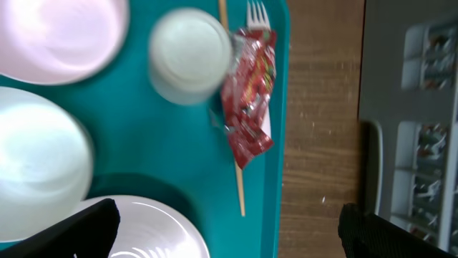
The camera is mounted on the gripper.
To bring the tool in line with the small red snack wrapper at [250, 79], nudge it right.
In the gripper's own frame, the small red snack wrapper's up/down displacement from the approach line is 1.7 centimetres up.
